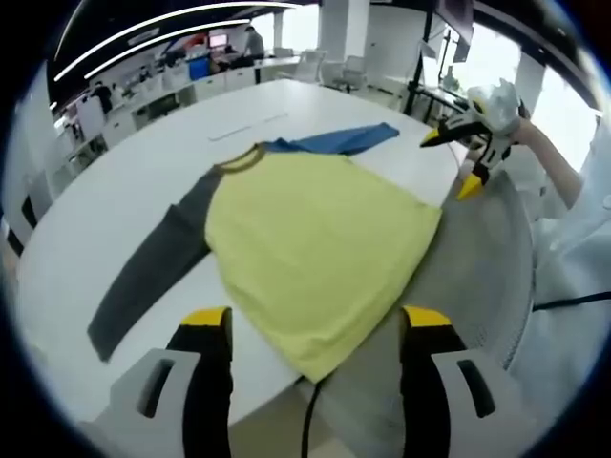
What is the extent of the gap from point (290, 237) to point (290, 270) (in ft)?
0.18

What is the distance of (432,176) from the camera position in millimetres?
437

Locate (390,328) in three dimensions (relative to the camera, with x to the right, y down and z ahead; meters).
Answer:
(0.098, 0.133, 0.218)

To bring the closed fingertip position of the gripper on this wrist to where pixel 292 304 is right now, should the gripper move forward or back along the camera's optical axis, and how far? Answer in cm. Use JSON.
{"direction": "forward", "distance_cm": 11.1}

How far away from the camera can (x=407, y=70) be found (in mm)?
3249

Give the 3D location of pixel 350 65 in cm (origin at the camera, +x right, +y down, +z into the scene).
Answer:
(70.7, -301.2, 294.4)

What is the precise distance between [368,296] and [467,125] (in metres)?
0.32

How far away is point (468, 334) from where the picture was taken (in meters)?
0.20

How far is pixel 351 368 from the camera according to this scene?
0.19 m

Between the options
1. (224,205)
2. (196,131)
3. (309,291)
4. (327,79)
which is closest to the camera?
(309,291)

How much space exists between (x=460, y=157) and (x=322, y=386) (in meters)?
0.74

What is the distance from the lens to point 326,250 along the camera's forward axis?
290 mm

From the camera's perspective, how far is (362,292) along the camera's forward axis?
25.0cm

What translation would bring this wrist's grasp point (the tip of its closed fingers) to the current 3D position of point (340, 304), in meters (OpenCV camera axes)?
(0.036, 0.051, 0.114)

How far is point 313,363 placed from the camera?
18.5 cm

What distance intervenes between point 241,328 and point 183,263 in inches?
5.36

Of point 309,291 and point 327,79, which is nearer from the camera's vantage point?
point 309,291

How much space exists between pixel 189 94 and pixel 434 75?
256.1 cm

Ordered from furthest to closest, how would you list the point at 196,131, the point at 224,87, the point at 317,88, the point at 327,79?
the point at 327,79, the point at 224,87, the point at 317,88, the point at 196,131

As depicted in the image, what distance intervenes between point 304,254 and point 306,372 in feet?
0.53

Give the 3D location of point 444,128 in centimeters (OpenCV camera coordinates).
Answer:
(23.2, -16.9, 27.5)

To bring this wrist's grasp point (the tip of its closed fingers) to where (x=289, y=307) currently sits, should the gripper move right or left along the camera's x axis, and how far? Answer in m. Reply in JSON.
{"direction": "left", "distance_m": 0.027}

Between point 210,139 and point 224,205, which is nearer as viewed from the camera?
point 224,205

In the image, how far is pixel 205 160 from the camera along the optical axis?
440 millimetres

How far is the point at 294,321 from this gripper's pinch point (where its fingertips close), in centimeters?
11.9

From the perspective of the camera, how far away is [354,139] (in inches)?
20.29

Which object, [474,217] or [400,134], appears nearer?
[474,217]
